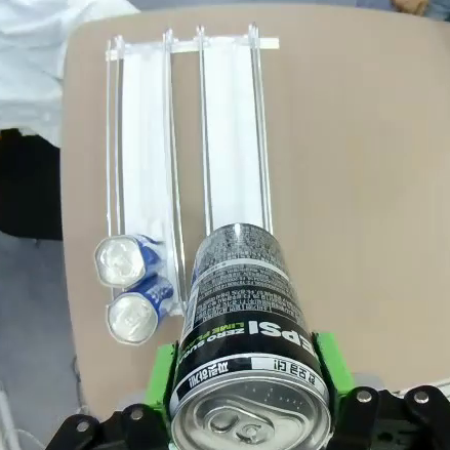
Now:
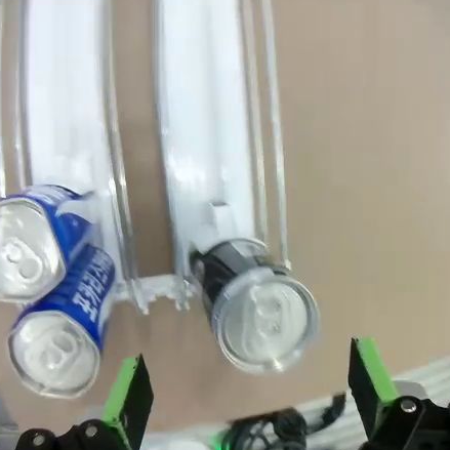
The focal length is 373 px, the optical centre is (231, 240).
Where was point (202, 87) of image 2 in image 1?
[231, 178]
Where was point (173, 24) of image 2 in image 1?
[213, 137]
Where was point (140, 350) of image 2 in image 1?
hidden
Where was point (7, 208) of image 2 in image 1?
[116, 240]
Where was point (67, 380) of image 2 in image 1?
[137, 335]
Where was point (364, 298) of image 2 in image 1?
[351, 325]
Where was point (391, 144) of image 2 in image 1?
[367, 210]
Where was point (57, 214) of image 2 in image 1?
[143, 246]
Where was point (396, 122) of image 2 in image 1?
[370, 194]
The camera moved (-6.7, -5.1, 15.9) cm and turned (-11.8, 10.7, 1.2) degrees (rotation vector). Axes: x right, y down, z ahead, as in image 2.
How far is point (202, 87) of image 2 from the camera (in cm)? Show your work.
Same point in image 1: (231, 178)
Lens distortion: too large to triangulate
Depth by eye ≈ 28.7 cm
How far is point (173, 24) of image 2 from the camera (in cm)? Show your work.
Same point in image 1: (213, 137)
Lens distortion: too large to triangulate
Depth by eye ≈ 27.0 cm
